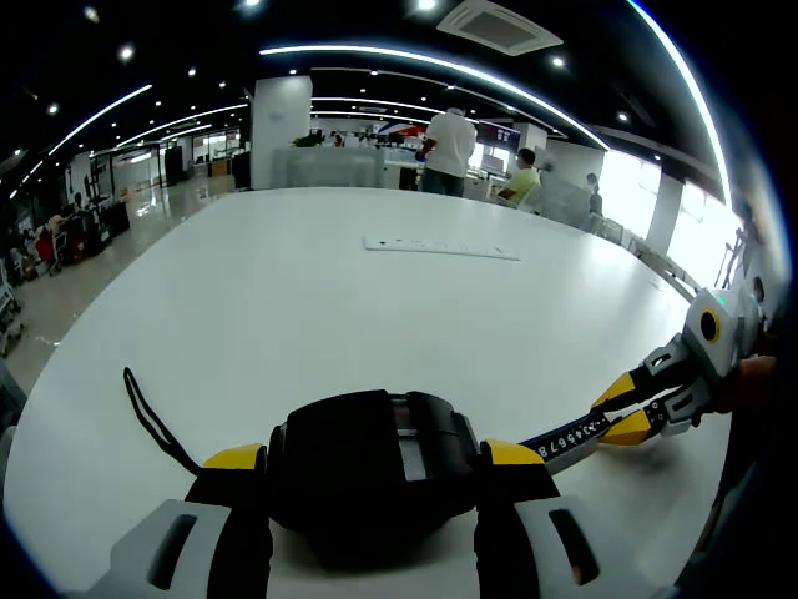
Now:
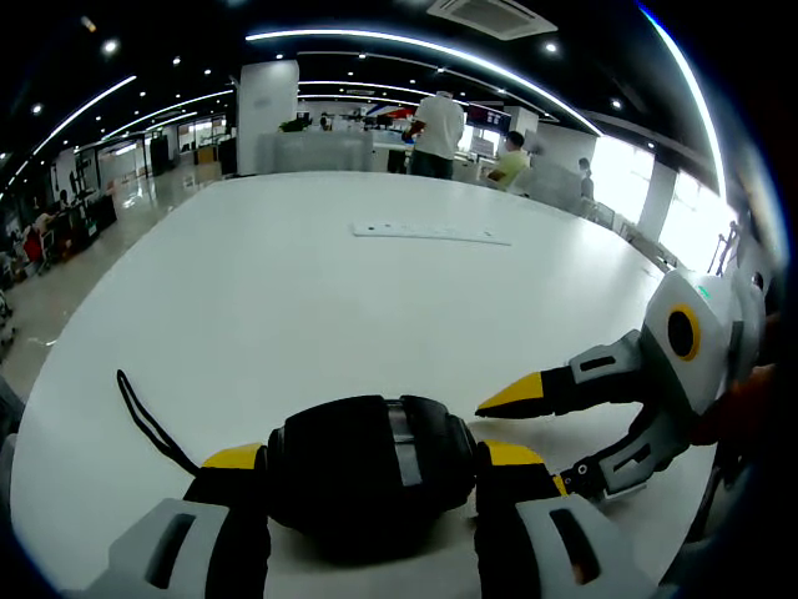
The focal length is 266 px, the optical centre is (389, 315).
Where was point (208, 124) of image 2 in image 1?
[223, 137]
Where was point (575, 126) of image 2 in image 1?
[583, 142]
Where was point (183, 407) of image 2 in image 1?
[188, 408]
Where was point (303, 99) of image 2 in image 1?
[316, 115]
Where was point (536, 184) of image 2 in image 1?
[546, 201]
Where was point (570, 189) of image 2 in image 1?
[579, 205]
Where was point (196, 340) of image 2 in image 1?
[204, 343]
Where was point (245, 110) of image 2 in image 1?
[258, 124]
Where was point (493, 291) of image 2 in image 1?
[502, 305]
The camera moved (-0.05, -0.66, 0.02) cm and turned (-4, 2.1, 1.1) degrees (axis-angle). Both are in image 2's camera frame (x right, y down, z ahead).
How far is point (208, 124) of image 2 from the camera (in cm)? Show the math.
Match in image 1: (223, 137)
Lens distortion: too large to triangulate
Depth ≈ 347.7 cm
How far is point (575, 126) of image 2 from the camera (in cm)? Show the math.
Match in image 1: (583, 142)
Lens distortion: too large to triangulate
Depth ≈ 340.2 cm
